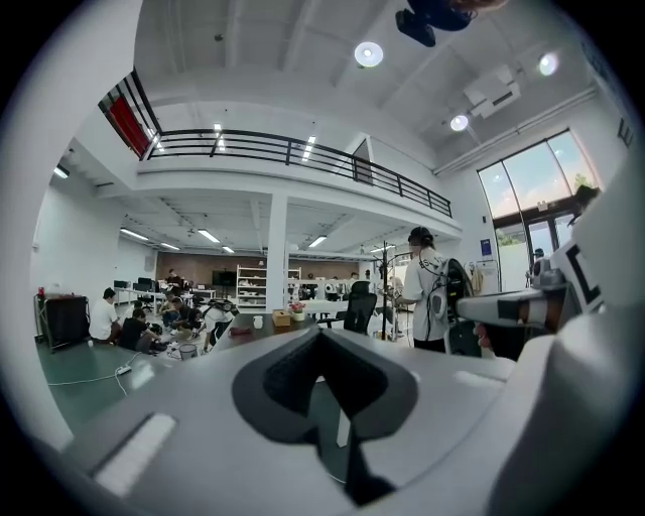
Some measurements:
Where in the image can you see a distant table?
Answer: 263,325
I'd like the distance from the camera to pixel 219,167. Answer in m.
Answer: 1.57 meters.
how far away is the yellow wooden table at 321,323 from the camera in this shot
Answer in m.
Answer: Can't see any yellow wooden table.
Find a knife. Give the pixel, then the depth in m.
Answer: Not found.
